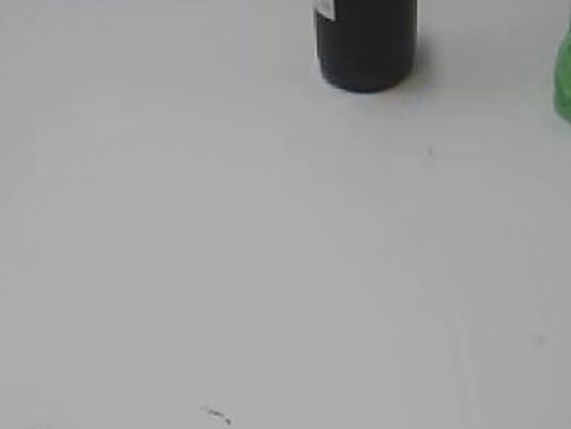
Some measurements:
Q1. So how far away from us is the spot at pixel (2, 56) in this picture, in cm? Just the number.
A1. 60.3

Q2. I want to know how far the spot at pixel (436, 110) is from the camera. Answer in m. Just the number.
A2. 0.535

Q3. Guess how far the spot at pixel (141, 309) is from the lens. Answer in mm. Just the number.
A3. 443

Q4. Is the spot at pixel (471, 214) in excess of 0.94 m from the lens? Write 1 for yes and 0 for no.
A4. 0

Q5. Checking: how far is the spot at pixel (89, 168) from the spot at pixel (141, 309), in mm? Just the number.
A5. 113

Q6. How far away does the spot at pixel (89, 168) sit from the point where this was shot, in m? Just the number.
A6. 0.520

